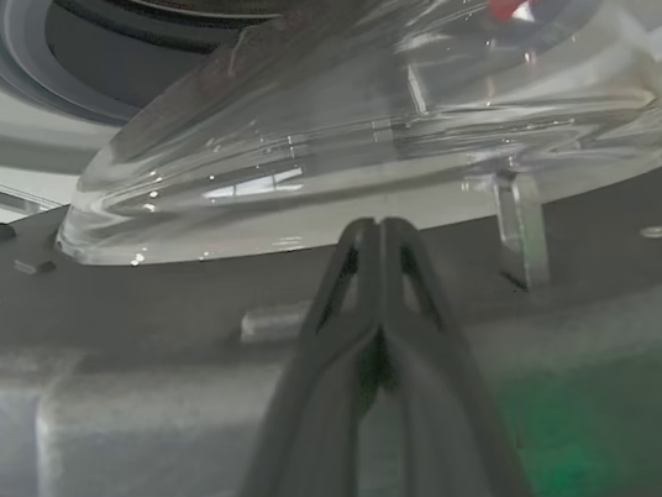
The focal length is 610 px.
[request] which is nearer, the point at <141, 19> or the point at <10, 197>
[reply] point at <141, 19>
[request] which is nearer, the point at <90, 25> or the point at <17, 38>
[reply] point at <17, 38>
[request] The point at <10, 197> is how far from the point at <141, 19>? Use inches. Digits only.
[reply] 7.6
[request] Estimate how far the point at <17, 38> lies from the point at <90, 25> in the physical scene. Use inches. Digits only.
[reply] 3.8
